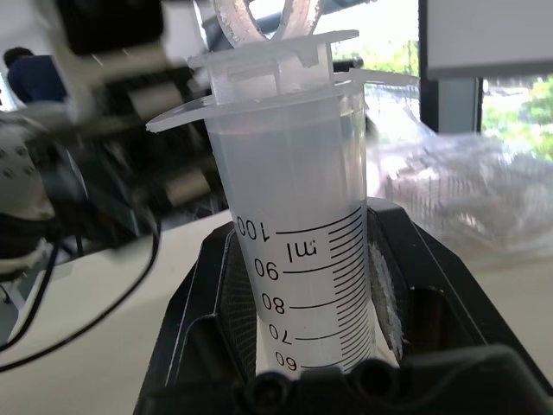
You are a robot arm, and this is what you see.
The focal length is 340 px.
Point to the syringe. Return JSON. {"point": [303, 260]}
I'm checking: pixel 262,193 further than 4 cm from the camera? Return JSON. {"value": true}
